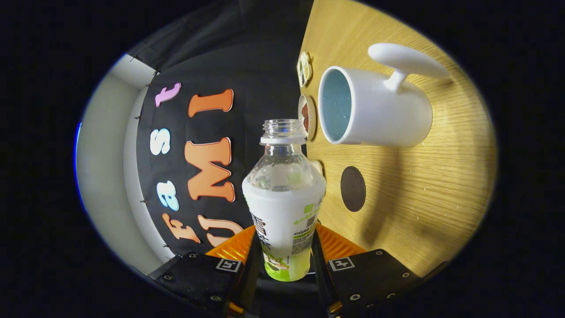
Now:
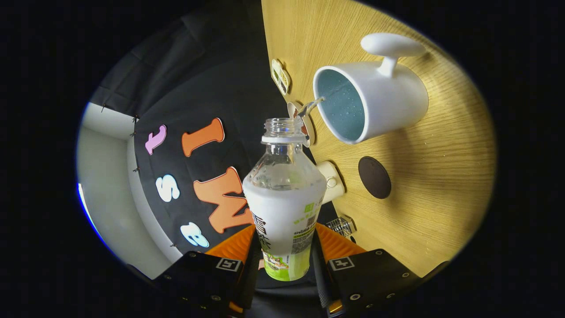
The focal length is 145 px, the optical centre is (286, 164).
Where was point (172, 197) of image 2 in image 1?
[161, 151]
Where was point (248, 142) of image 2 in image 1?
[250, 120]
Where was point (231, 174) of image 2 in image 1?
[224, 144]
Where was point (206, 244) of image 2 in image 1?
[176, 207]
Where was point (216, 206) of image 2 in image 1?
[199, 171]
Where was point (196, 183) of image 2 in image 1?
[188, 143]
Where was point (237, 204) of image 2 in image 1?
[220, 175]
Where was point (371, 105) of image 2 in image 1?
[361, 114]
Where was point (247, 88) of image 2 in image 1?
[271, 70]
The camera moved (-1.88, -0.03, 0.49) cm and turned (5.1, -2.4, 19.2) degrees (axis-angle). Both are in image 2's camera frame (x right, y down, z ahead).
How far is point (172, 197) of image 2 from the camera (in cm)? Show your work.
Same point in image 1: (161, 151)
Lens distortion: too large to triangulate
Estimated depth ≈ 64.5 cm
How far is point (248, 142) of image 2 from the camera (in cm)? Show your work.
Same point in image 1: (250, 120)
Lens distortion: too large to triangulate
Estimated depth ≈ 62.5 cm
